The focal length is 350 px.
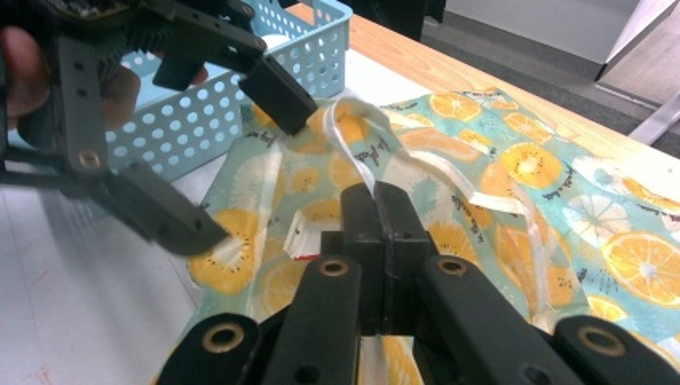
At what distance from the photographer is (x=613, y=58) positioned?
4.522ft

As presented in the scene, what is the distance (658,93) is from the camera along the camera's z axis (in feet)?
4.315

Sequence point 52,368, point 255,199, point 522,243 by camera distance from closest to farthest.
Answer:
point 522,243, point 255,199, point 52,368

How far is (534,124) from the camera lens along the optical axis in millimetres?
320

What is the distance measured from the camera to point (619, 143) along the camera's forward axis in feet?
1.126

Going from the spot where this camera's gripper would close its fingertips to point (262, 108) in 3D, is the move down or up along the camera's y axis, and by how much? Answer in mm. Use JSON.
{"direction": "up", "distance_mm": 51}

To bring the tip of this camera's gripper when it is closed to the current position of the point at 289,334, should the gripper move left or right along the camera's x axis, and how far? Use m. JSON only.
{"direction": "left", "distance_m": 0.017}

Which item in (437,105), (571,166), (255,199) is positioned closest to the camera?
(255,199)

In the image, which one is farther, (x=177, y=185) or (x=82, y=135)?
(x=177, y=185)

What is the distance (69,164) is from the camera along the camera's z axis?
0.099m

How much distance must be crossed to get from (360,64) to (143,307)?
0.334 m

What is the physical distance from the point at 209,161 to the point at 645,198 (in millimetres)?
352

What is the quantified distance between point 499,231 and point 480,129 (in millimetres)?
177

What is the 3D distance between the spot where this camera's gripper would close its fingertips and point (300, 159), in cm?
8.1

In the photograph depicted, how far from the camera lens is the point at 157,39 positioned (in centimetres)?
14.6

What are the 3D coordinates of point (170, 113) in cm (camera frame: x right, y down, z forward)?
(-13.1, -6.1, 26.9)

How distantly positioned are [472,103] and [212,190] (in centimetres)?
26.5

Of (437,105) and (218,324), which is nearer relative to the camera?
(218,324)

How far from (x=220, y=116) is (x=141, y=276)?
0.142 m

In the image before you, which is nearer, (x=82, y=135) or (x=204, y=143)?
(x=82, y=135)

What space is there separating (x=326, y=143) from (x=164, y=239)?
3.46 inches

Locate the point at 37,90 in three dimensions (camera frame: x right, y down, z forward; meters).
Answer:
(-0.098, -0.033, 0.112)

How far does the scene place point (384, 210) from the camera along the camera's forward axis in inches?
3.77

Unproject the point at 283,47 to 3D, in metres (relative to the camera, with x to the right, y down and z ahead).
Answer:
(-0.048, -0.122, 0.293)

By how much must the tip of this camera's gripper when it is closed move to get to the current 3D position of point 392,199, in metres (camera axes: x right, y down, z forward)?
(0.007, -0.004, -0.005)

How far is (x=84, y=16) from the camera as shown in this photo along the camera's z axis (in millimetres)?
118

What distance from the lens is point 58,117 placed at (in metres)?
0.105
